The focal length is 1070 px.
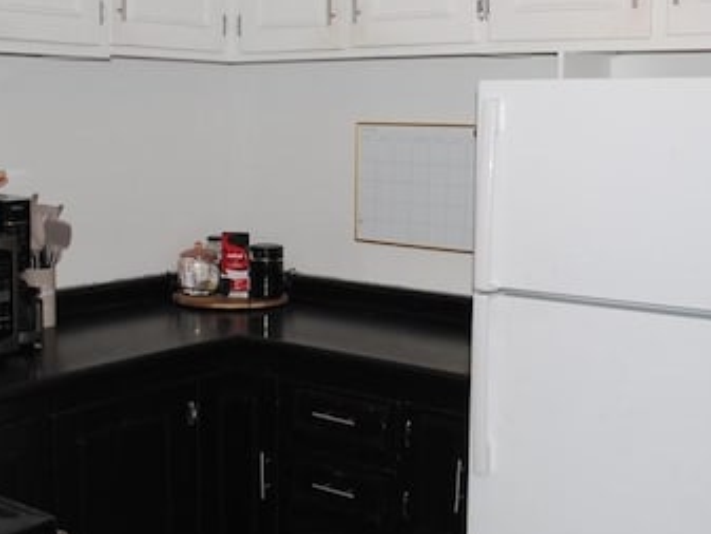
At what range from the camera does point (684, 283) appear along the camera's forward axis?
89.6 inches

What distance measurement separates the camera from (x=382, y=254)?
11.8 ft

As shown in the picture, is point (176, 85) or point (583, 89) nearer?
point (583, 89)

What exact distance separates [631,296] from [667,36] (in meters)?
0.75

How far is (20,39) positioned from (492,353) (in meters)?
1.53

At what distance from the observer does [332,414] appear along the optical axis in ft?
9.95

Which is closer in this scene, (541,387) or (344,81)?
(541,387)

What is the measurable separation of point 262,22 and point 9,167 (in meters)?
0.92

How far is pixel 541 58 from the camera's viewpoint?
3.19 m

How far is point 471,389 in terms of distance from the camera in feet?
8.54

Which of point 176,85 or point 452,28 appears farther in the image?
point 176,85

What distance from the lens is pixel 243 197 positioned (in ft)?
12.9

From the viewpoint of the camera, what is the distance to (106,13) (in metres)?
3.10

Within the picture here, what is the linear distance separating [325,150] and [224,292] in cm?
60

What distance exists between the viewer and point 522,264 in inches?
97.3

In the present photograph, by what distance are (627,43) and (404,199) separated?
102 cm

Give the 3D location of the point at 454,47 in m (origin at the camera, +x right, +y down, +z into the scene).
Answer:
(0.28, -0.63, 3.04)

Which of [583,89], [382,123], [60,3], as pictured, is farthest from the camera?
[382,123]

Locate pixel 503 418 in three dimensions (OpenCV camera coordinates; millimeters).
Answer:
(348, 358, 2542)

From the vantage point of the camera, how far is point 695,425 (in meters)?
2.30

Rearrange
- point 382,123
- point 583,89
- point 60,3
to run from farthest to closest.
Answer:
point 382,123, point 60,3, point 583,89

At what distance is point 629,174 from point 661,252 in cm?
18

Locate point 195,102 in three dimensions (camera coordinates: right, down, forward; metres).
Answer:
(-0.57, -0.59, 3.79)
